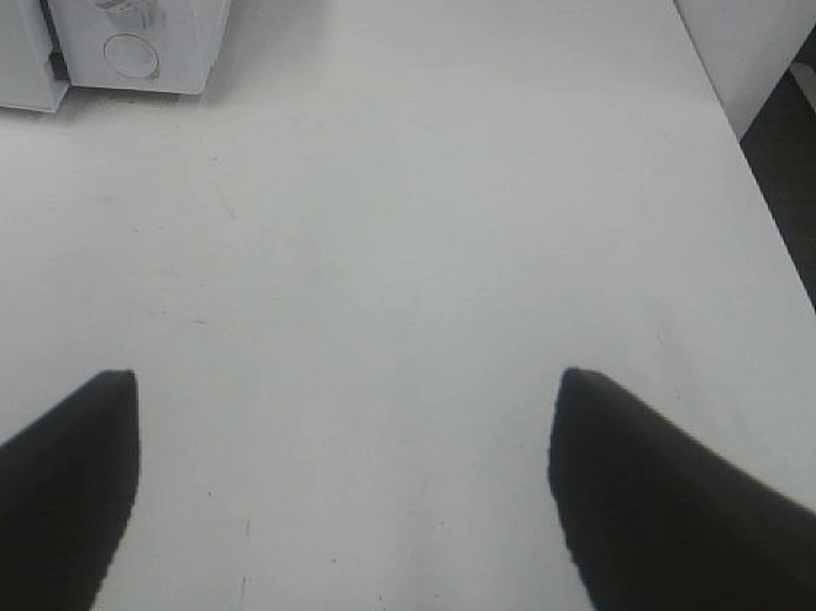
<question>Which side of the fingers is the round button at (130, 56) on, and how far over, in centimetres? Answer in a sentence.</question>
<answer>For the fingers to line up with the round button at (130, 56), the hand should shift 14cm left.</answer>
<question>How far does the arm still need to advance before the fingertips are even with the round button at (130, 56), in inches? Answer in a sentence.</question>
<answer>The remaining forward travel before the fingers are even with the round button at (130, 56) is 16in.</answer>
